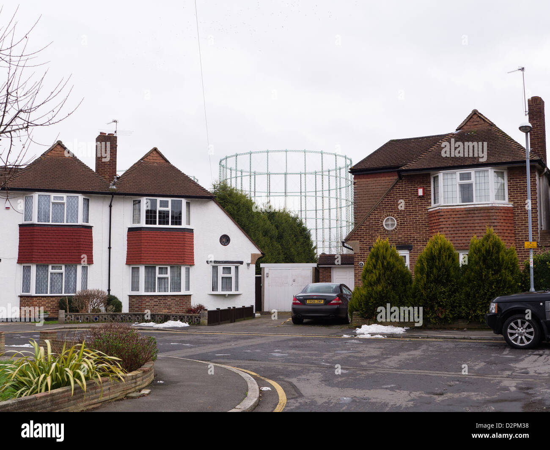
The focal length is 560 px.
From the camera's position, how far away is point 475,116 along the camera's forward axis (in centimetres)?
2445

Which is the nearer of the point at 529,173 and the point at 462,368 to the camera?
the point at 462,368

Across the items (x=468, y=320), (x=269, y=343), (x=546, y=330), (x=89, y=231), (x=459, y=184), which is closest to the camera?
(x=546, y=330)

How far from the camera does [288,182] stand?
5234 cm

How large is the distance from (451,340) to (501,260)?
3.88 metres

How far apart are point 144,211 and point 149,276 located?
3.29m

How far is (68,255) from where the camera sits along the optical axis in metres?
26.9

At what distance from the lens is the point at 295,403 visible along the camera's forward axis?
7.99 meters

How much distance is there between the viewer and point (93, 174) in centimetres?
2881

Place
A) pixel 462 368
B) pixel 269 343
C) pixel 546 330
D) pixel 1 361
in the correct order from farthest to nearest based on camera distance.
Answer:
pixel 269 343, pixel 546 330, pixel 462 368, pixel 1 361

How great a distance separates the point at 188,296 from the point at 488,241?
15418 millimetres

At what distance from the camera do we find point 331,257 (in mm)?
31359

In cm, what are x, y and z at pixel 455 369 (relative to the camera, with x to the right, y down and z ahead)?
(350, 281, 1091)

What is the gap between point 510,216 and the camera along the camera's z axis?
71.0 feet

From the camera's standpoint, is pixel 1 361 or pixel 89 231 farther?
pixel 89 231

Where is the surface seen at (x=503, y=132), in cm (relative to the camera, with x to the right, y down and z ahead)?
(952, -387, 2353)

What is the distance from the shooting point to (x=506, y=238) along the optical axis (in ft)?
70.7

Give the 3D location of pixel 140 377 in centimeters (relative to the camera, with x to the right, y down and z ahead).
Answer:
(-198, 225, 828)

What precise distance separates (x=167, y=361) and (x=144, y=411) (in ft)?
17.5

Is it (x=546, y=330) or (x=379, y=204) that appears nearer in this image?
(x=546, y=330)

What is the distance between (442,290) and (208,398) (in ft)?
42.3

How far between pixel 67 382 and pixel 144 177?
2315 cm

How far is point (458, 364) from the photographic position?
11.7m
